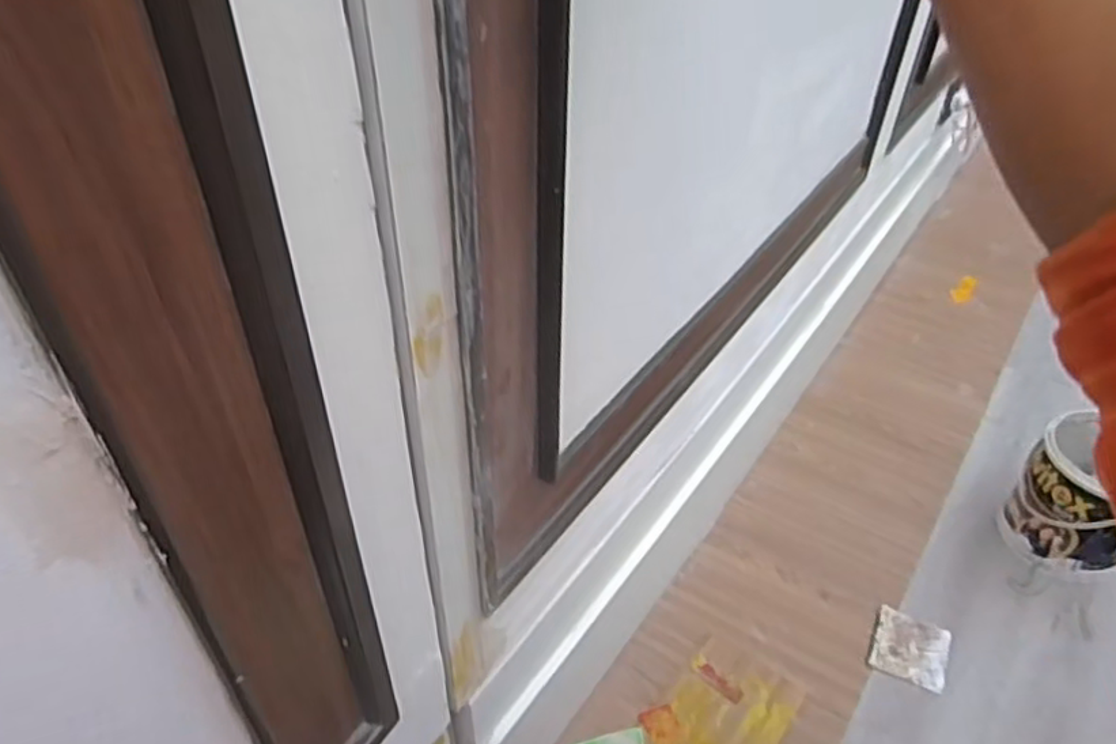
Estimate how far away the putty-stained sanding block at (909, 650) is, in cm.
113.0
